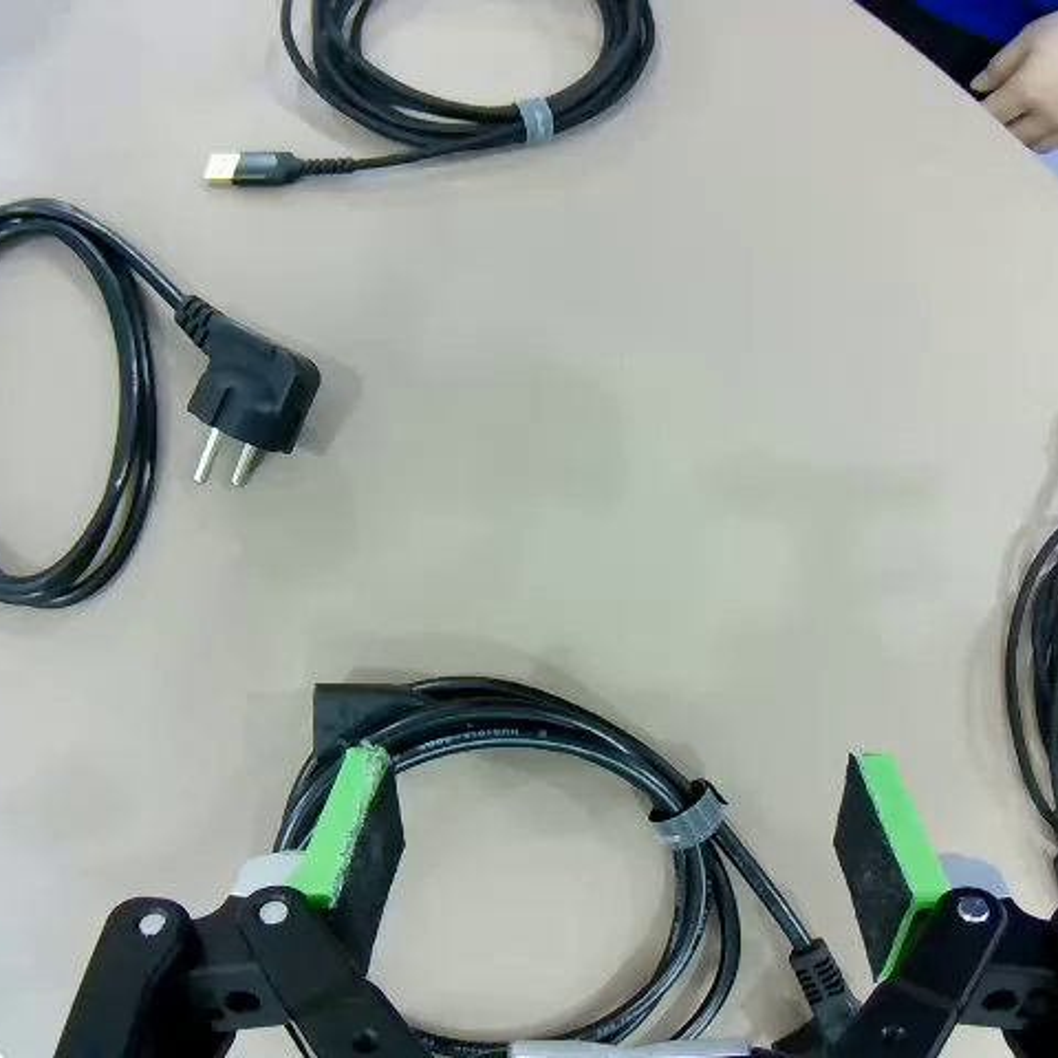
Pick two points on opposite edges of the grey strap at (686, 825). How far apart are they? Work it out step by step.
Real span ≈ 2.1 cm
Endpoints: (666, 842), (719, 799)
Span in pixels = sqrt((719 - 666)^2 + (842 - 799)^2) = 68 px
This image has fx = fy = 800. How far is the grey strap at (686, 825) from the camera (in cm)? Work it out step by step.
Depth = focal length * real span / span in pixels = 800 * 2.1 / 68 = 24.7 cm
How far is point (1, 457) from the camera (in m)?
0.226
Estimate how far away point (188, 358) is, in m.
0.242
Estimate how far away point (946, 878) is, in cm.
9.7
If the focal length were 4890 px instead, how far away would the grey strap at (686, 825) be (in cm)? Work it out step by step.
Depth = focal length * real span / span in pixels = 4890 * 2.1 / 68 = 151.0 cm
